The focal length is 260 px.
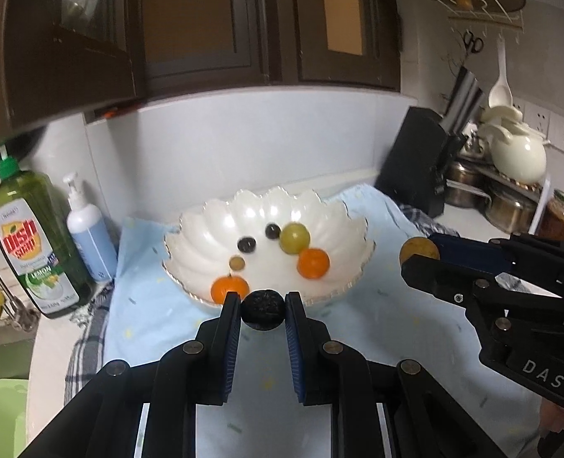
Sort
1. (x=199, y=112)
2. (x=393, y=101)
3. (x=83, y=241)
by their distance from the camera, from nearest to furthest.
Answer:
(x=83, y=241)
(x=199, y=112)
(x=393, y=101)

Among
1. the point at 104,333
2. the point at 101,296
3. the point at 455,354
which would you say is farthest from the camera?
the point at 101,296

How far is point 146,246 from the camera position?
1.293ft

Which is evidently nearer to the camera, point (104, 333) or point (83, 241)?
point (104, 333)

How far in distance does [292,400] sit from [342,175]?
48.6 centimetres

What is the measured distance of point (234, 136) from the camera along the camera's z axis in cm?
42.0

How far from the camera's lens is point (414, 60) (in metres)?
0.544

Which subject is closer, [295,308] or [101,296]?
[295,308]

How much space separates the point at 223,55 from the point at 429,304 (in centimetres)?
60.7

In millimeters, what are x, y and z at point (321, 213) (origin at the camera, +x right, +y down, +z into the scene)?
(67, -25, 432)

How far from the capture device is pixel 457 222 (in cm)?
50.2

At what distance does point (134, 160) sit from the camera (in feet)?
1.152

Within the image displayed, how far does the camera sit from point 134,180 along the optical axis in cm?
36.7

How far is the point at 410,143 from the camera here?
0.470m

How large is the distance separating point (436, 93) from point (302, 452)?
85.0 cm

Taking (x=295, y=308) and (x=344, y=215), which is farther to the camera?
(x=344, y=215)

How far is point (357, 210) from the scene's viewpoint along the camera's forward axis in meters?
0.515

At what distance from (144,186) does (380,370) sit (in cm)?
42.1

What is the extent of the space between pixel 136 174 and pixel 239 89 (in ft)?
0.791

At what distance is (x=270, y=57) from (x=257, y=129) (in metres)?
0.208

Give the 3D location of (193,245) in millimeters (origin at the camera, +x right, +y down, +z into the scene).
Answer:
(-137, 25, 381)

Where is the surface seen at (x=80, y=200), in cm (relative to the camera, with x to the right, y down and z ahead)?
(-28.8, -4.4, 28.6)

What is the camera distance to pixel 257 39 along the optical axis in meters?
0.469
